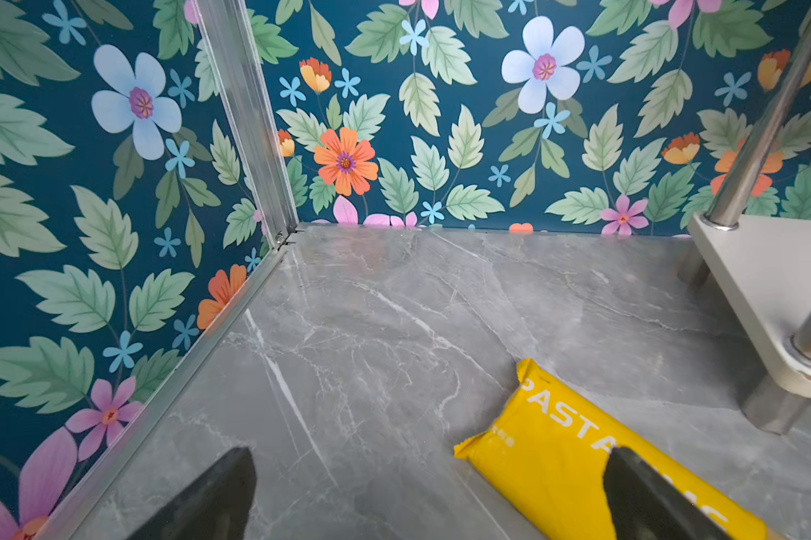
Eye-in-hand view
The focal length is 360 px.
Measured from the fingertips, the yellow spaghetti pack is 162 mm away.
